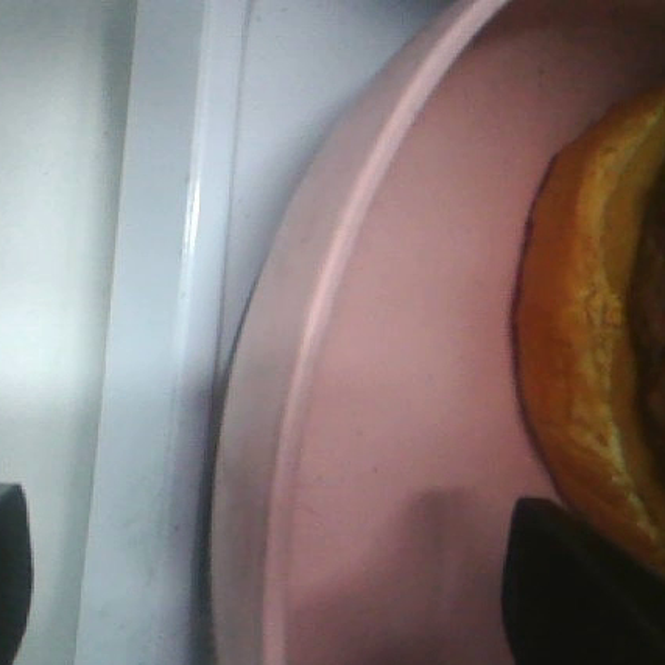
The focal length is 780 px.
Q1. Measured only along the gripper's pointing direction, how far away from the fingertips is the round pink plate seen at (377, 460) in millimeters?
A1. ~26 millimetres.

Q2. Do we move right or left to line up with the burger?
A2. Right.

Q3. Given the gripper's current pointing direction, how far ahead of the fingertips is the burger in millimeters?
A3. ~33 millimetres.

